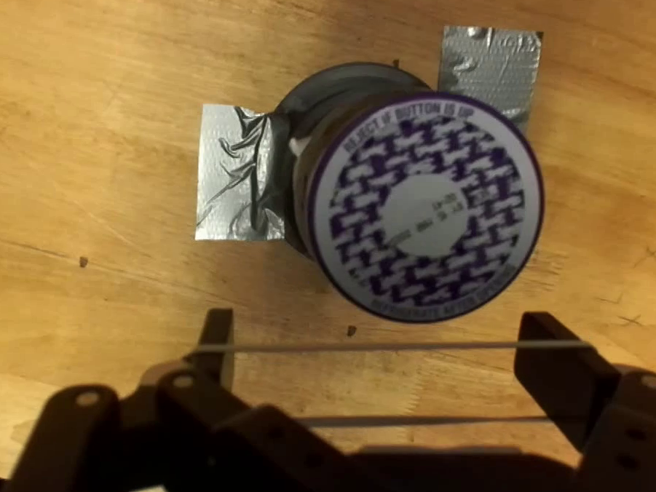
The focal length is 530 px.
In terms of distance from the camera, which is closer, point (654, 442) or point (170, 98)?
point (654, 442)

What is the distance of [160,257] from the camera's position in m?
0.277

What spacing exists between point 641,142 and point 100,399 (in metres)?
0.287

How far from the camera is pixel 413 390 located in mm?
311

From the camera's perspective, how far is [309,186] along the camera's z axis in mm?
144

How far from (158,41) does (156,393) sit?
0.198m

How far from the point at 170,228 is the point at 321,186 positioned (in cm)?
15.4

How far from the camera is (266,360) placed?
0.983 ft

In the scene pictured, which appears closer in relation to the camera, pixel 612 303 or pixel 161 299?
pixel 161 299

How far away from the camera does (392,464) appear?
92mm

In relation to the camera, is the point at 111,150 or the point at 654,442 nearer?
the point at 654,442

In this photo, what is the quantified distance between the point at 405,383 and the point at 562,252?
110 mm

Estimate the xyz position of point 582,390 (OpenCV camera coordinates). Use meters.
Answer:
(0.061, 0.035, 0.135)

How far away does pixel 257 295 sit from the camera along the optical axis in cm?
28.7

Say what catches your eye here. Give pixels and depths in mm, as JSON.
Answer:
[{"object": "lid", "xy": [427, 211], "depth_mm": 148}, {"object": "tape", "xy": [238, 180], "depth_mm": 271}]

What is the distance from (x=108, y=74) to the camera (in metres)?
0.254

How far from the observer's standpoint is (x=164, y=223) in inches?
10.77

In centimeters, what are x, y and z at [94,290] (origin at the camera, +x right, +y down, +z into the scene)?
(-12.6, 2.4, 27.8)
